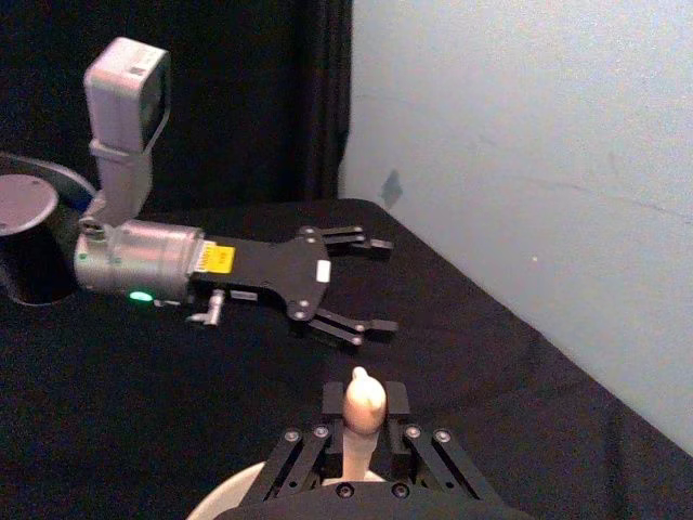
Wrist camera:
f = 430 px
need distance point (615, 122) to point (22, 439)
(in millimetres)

553 millimetres.

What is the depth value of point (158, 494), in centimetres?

29.0 centimetres.

